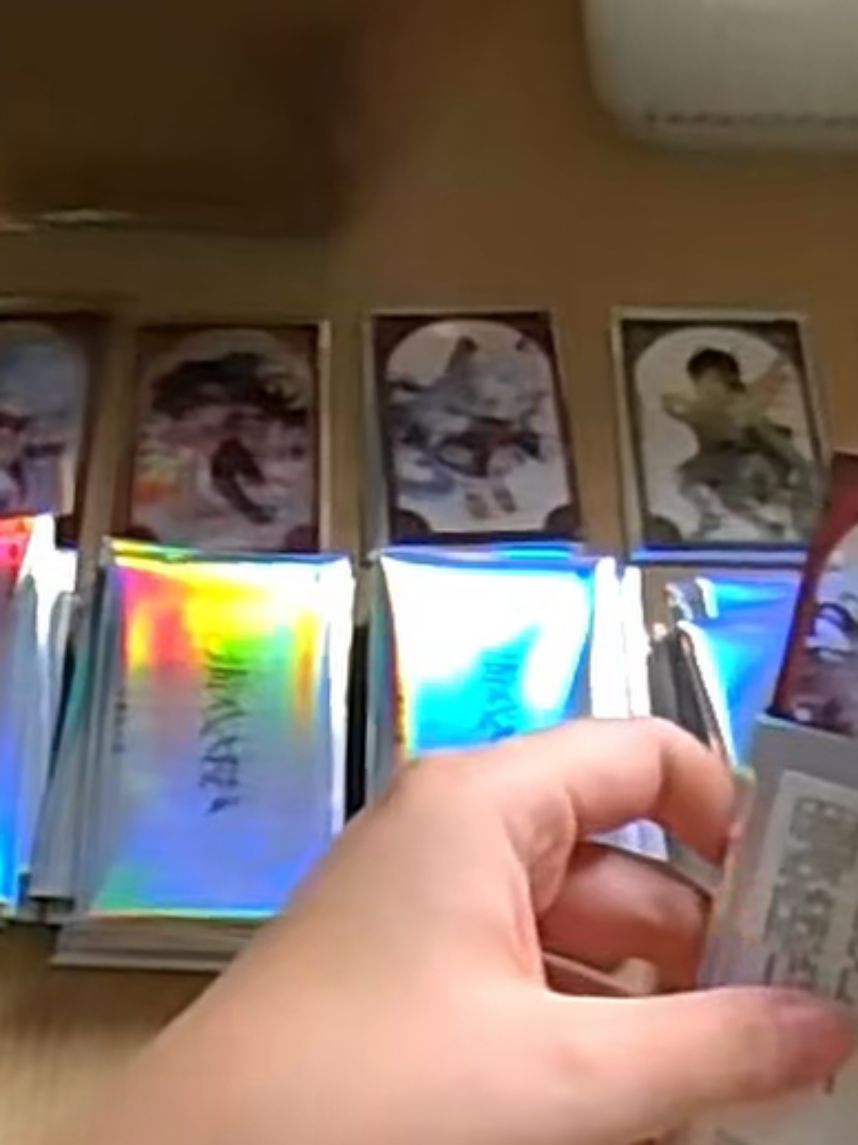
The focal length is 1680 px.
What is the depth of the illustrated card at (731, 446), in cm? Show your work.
Endpoints: (718, 312), (718, 553)
Physical size ~ 6.9 cm
Size in pixels = 553 - 312 = 241 px
Distance from the camera = focal length * physical size / size in pixels = 1680 * 6.9 / 241 = 48.1 cm
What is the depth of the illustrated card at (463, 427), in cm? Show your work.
Endpoints: (475, 312), (475, 544)
Physical size ~ 6.7 cm
Size in pixels = 544 - 312 = 232 px
Distance from the camera = focal length * physical size / size in pixels = 1680 * 6.7 / 232 = 48.5 cm
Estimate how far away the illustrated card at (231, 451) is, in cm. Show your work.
Endpoints: (217, 324), (217, 550)
Physical size ~ 6.4 cm
Size in pixels = 550 - 324 = 226 px
Distance from the camera = focal length * physical size / size in pixels = 1680 * 6.4 / 226 = 47.6 cm
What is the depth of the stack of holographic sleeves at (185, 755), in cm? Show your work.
Endpoints: (240, 554), (187, 970)
Physical size ~ 10.0 cm
Size in pixels = sqrt((240 - 187)**2 + (970 - 554)**2) = 419 px
Distance from the camera = focal length * physical size / size in pixels = 1680 * 10.0 / 419 = 40.1 cm
